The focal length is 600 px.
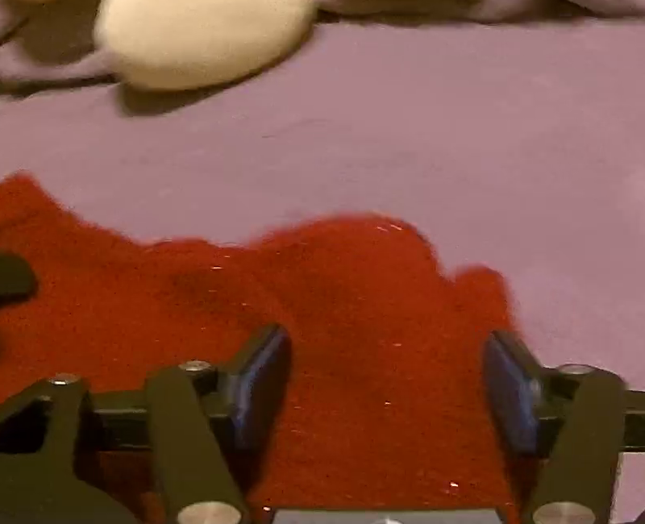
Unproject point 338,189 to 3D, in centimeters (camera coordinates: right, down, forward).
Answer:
(0.7, -3.4, 28.3)

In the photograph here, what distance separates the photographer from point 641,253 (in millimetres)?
207

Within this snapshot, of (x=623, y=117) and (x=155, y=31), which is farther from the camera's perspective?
(x=155, y=31)

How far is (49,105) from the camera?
0.46m

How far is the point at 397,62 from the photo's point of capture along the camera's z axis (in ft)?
1.15

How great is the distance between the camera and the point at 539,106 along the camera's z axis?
0.29m

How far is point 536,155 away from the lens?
26.4 cm

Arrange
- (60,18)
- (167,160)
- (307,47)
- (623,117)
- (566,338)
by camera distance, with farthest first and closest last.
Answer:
1. (60,18)
2. (307,47)
3. (167,160)
4. (623,117)
5. (566,338)

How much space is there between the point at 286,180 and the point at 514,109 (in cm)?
12.3

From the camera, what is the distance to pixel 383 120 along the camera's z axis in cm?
31.3

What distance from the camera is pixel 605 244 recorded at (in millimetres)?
216

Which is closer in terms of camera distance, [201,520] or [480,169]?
[201,520]

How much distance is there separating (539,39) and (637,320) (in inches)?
8.39

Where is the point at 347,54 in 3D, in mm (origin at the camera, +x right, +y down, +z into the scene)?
(15, -135, 375)

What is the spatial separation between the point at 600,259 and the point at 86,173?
309mm

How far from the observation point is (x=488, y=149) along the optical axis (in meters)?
0.28

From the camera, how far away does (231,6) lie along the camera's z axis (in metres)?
0.38

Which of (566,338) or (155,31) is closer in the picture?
(566,338)

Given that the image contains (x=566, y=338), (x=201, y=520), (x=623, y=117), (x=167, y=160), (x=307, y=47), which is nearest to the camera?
(x=201, y=520)

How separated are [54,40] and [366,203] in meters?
0.36

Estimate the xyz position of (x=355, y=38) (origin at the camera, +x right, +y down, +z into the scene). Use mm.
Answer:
(21, -151, 386)

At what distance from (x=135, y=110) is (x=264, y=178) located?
164mm

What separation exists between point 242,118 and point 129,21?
122 millimetres
